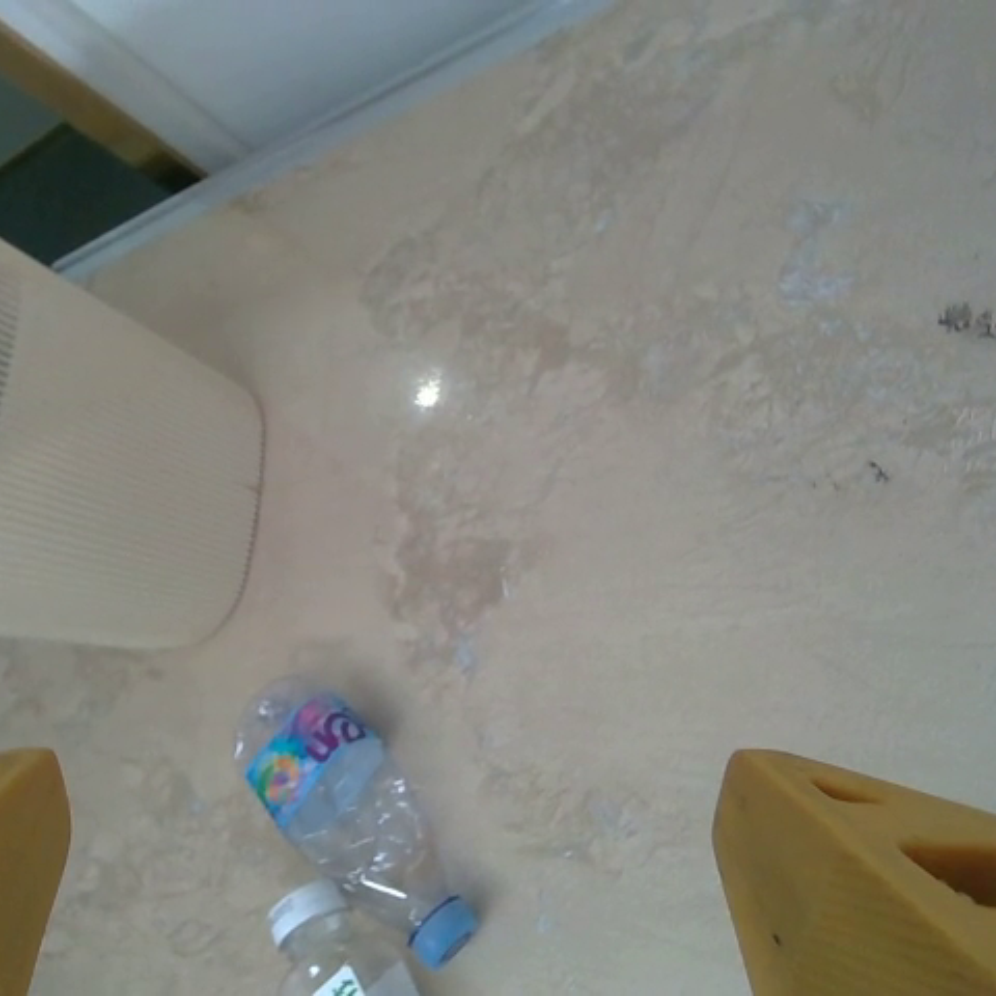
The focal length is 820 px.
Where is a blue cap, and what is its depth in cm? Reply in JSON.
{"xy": [447, 928], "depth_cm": 37.6}
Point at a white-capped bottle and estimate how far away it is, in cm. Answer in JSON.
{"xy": [337, 959], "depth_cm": 39.4}
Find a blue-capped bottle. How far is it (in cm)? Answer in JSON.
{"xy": [314, 762], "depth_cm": 42.2}
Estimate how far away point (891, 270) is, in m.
0.36
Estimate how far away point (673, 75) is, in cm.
46.3
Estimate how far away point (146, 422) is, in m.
0.50
